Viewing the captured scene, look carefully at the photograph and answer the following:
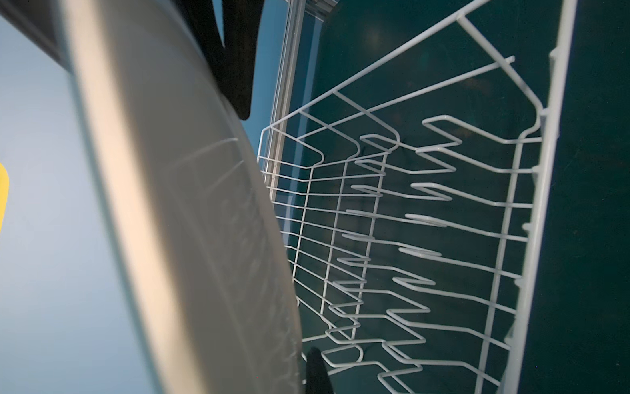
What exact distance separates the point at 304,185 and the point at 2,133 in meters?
0.491

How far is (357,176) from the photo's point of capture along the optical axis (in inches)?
16.15

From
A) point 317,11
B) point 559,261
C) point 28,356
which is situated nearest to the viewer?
point 559,261

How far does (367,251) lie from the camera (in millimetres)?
361

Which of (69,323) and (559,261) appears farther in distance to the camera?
(69,323)

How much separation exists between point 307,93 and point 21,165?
1.714 ft

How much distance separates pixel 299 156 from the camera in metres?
0.601

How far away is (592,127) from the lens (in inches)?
8.37

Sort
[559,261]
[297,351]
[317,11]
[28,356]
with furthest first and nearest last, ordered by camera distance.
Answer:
[317,11] → [28,356] → [559,261] → [297,351]

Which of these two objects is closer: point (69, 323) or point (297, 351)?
point (297, 351)

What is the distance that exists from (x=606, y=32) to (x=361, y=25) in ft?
1.152

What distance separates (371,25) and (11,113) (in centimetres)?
58.0

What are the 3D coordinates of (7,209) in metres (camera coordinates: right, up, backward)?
(-0.469, -0.016, -0.367)

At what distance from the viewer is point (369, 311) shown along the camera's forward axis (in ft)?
1.122

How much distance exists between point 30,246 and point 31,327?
0.399 ft

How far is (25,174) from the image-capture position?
0.379 meters

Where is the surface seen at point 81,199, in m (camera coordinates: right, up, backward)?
(-0.392, -0.004, -0.415)

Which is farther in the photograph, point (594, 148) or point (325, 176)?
point (325, 176)

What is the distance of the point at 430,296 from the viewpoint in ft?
0.917

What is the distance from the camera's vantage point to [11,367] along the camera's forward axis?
36.3cm

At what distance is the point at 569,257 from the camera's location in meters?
0.205

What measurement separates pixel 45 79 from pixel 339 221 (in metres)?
0.511

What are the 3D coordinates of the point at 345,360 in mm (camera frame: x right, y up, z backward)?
(41, -210, -364)
